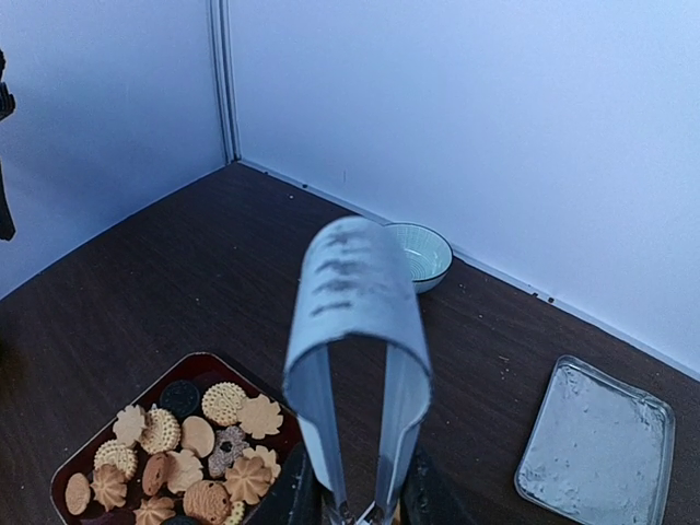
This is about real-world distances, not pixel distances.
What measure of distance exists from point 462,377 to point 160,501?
32.6 cm

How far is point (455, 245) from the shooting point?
565 millimetres

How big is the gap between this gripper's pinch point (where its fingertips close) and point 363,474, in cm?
24.9

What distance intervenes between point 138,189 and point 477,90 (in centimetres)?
62.0

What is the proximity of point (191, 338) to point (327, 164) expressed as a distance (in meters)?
0.38

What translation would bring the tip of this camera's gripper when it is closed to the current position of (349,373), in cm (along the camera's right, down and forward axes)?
(-0.8, 6.6, 29.1)

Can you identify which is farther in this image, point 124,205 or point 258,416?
point 124,205

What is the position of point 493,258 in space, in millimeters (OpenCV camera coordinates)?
(208, -2, 535)

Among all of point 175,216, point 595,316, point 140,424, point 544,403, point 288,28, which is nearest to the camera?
point 140,424

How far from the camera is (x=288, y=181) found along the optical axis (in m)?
0.72

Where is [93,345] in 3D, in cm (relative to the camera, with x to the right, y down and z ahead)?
(-32.7, 10.6, 37.5)

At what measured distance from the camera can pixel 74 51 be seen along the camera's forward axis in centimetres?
40.9

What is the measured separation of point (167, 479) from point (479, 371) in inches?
13.28

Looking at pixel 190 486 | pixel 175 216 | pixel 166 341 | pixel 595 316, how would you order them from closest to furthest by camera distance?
pixel 190 486 < pixel 166 341 < pixel 595 316 < pixel 175 216

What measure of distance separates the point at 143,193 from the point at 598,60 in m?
0.77

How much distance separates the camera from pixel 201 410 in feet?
1.06

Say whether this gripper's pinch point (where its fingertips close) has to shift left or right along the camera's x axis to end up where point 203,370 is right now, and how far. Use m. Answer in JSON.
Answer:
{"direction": "left", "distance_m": 0.164}

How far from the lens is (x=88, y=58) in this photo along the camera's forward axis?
0.43m

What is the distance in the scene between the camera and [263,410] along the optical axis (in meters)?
0.32

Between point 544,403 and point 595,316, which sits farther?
point 595,316

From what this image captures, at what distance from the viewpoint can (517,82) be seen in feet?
1.25

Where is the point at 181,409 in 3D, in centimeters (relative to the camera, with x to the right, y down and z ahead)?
(-17.1, 14.6, 31.6)

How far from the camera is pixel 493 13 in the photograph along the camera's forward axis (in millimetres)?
352

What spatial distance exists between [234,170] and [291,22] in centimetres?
32.2

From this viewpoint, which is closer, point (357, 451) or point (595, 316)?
point (357, 451)

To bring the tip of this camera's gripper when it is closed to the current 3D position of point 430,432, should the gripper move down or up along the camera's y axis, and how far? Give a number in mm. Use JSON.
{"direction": "down", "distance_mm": 114}

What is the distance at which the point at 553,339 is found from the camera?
42.3 centimetres
